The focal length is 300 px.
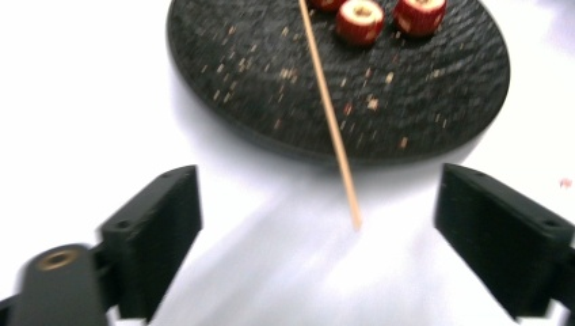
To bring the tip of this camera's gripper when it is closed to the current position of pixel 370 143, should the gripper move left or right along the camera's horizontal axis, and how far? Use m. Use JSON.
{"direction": "right", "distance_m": 0.032}

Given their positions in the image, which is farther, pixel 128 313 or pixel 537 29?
pixel 537 29

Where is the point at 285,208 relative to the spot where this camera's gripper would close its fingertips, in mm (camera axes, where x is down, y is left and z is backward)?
(15, 11, -32)

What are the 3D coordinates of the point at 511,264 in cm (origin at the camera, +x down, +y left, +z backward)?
(2.4, -5.3, -7.0)

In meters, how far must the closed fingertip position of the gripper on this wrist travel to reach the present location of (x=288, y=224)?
0.04

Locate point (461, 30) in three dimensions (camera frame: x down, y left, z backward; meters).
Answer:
(-0.089, -0.117, -0.197)

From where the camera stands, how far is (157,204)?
0.236 feet

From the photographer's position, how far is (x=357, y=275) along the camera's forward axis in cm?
13.4

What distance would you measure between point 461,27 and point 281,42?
0.405 ft

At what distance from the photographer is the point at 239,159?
0.514 feet

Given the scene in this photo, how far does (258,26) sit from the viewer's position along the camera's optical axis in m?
0.19

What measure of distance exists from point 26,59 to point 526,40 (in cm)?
34.8

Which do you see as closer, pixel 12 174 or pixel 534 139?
pixel 12 174

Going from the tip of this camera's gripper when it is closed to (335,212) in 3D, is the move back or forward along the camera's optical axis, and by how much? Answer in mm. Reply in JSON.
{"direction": "forward", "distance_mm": 34}

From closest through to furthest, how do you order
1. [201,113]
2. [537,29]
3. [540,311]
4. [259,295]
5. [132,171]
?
[540,311] → [259,295] → [132,171] → [201,113] → [537,29]

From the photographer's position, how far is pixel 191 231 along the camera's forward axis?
0.298 feet

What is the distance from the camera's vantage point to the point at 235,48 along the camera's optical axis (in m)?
0.17

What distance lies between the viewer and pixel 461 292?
13.4 centimetres

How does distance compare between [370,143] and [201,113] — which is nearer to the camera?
[370,143]

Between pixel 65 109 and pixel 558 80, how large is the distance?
1.045 ft

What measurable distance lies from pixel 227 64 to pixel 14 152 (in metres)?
0.12

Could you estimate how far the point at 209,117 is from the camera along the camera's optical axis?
0.552ft

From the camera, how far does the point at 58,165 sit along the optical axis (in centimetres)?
14.7

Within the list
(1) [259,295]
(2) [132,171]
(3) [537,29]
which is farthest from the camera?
(3) [537,29]

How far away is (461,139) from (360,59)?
0.08 metres

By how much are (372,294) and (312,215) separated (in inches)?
1.73

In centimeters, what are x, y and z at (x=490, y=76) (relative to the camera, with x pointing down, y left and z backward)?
(-5.1, -12.0, -17.4)
